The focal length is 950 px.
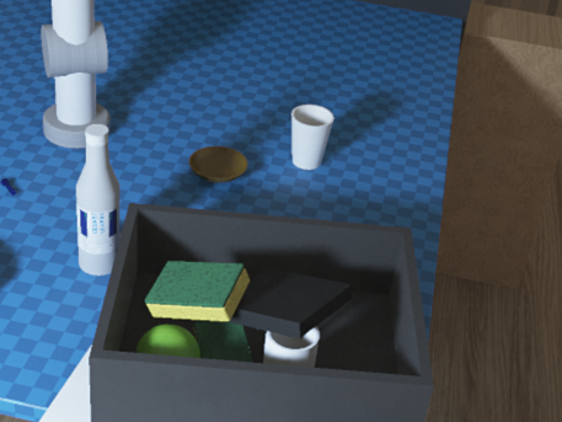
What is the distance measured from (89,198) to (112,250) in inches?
3.97

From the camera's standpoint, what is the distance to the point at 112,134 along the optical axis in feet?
5.534

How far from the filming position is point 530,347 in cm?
251.8

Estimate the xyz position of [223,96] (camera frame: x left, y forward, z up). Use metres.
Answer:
(0.112, 1.831, 0.221)

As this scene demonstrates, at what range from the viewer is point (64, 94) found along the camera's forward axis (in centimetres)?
160.2

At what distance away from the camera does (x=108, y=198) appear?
1311 mm

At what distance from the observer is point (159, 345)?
1175 millimetres

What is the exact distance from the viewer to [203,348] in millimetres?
1239

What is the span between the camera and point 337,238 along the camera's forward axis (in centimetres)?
134.5

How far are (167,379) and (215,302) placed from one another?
109 millimetres

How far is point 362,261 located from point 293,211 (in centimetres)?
22.2

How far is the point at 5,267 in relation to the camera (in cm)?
138.1

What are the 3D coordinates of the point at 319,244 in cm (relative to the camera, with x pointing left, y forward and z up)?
(-5.4, 135.2, -4.7)

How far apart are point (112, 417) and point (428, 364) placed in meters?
0.385

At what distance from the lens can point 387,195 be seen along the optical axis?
1618mm

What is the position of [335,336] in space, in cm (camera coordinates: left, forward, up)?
(-7.5, 132.6, -17.5)
